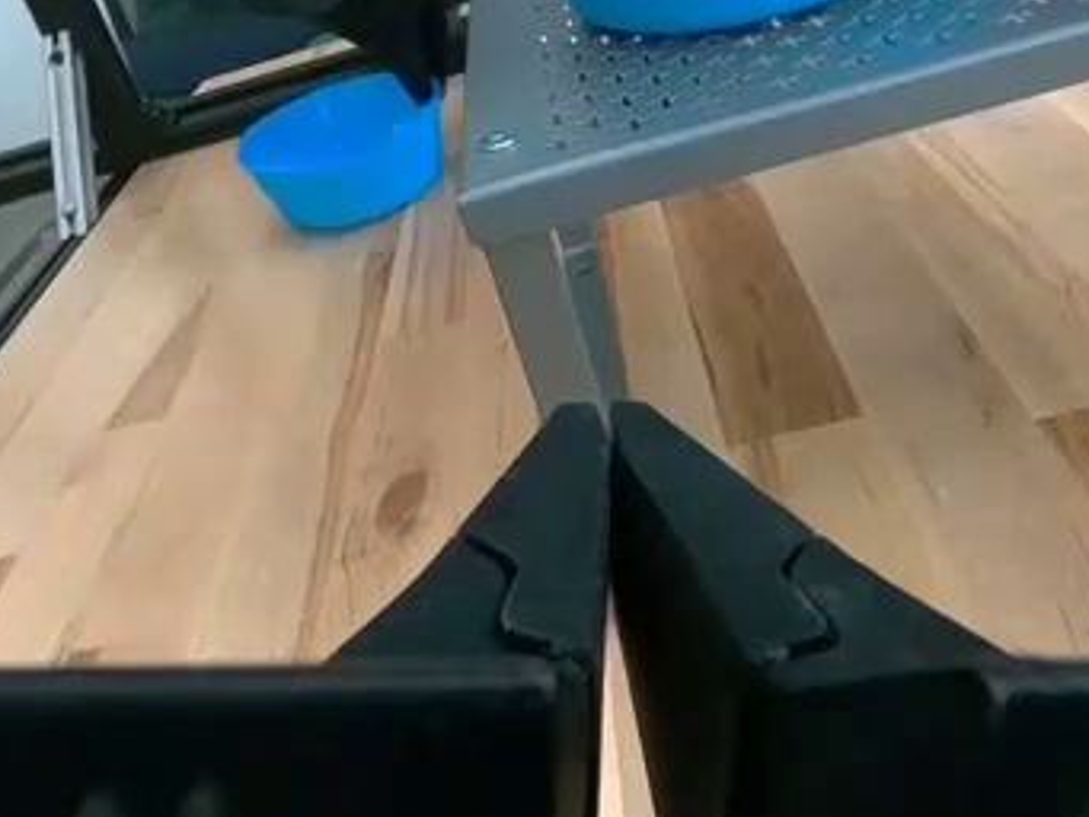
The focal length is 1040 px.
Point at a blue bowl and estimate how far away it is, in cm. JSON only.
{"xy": [343, 154], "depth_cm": 60.3}
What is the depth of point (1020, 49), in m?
0.203
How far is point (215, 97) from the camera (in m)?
0.810
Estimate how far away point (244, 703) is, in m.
0.035
